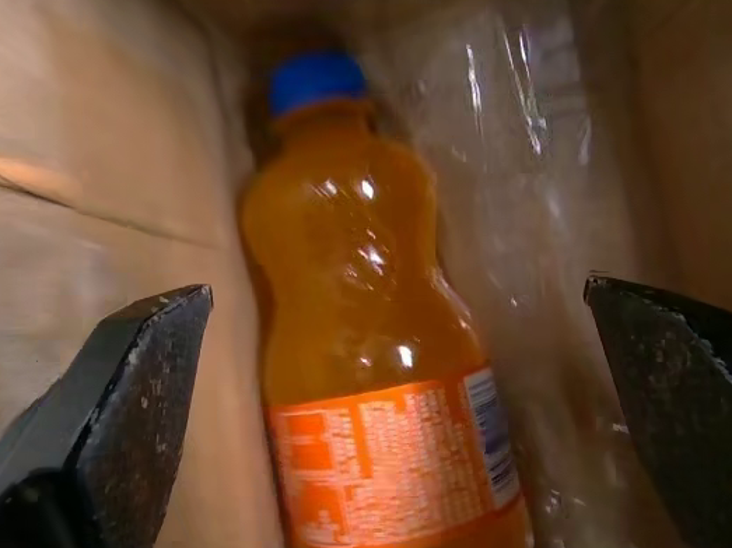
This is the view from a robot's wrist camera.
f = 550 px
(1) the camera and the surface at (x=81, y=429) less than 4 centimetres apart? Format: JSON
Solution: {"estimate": false}
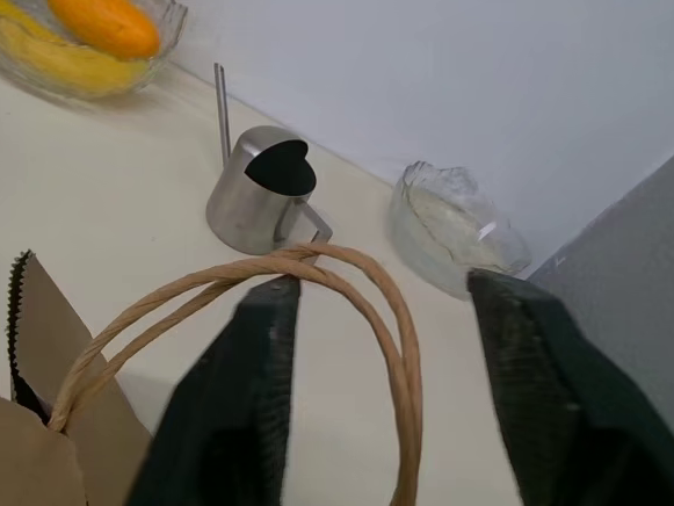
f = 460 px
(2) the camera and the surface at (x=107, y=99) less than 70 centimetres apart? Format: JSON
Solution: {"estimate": true}
